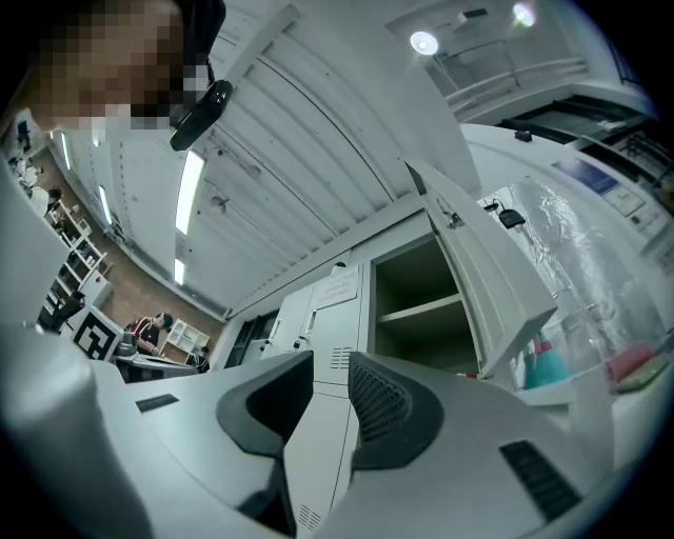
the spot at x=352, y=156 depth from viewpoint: 119.7 cm
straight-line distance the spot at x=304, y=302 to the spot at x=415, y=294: 51.6 cm
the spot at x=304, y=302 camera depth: 74.9 cm
